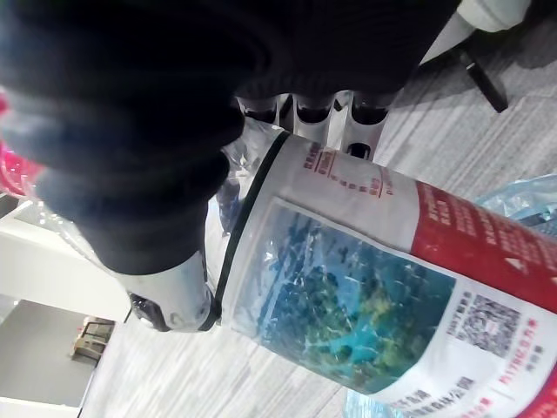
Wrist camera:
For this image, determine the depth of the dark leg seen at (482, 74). It's roughly 0.478m from the lens.
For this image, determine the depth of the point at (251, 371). It's roughly 0.865m from the lens.
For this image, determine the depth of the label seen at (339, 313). It's roughly 0.084m from the lens.
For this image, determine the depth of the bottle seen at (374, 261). It's roughly 0.083m from the lens.
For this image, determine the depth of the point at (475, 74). It's roughly 0.479m from the lens.
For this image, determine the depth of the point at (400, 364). It's roughly 0.081m from the lens.
